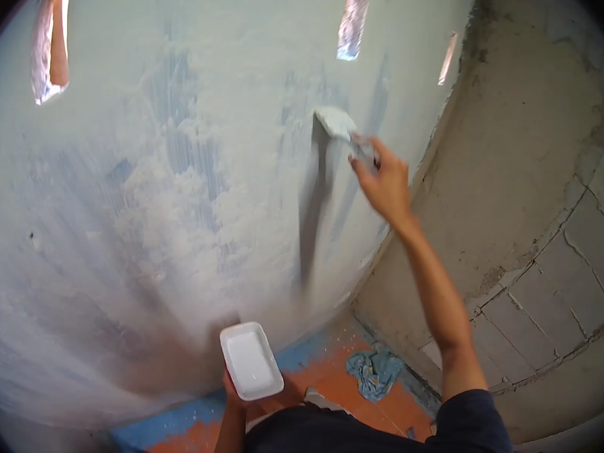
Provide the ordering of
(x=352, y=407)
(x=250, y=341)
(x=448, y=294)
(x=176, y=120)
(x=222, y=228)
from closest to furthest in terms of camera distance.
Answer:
(x=176, y=120) < (x=448, y=294) < (x=222, y=228) < (x=250, y=341) < (x=352, y=407)

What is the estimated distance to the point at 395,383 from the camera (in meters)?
1.333

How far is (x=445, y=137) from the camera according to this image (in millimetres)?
762

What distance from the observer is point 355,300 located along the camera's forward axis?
65.13 inches

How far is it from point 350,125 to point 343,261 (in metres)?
0.653

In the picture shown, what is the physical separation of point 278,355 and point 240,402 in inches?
42.95

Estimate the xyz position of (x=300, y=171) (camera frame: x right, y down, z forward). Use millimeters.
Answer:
(-2, -106, 443)

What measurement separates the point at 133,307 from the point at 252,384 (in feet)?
1.118

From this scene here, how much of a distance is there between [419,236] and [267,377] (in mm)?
493

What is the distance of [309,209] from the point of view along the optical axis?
21.60 inches

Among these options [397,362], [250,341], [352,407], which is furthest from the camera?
[397,362]

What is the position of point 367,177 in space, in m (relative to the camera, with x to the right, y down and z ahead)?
(0.096, -0.073, 0.333)

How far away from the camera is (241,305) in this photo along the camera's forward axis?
2.142ft

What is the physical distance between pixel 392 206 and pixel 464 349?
26.4 cm

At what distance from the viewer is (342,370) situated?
1.423 m

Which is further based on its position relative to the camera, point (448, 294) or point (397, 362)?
point (397, 362)

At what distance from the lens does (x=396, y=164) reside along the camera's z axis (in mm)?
323

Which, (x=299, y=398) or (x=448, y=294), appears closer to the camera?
(x=448, y=294)

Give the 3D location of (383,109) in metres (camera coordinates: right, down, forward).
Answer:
(0.182, -0.264, 0.461)

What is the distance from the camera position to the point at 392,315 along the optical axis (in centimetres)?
148.4

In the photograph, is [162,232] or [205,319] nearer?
[162,232]

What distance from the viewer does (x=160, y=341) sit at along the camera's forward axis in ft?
1.699

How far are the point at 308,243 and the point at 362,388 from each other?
131.3 cm
